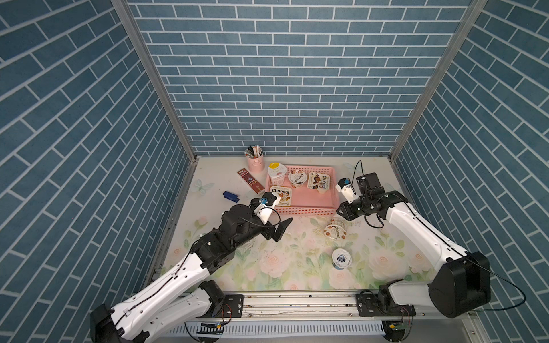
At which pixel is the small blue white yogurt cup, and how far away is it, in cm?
(341, 258), 81.0 cm
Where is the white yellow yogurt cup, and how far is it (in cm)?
(277, 171), 102.6 cm
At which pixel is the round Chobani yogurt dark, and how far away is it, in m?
(296, 178), 1.059 m
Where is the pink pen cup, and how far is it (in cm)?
(257, 165), 109.6 cm
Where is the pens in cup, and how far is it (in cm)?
(251, 152), 111.4 cm
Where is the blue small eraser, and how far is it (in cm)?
(232, 196), 103.3 cm
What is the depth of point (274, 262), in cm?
85.3
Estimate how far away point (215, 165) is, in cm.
120.0
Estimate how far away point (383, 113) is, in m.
1.051
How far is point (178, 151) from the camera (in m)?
1.134
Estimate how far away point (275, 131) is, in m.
1.139
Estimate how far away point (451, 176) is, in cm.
83.4
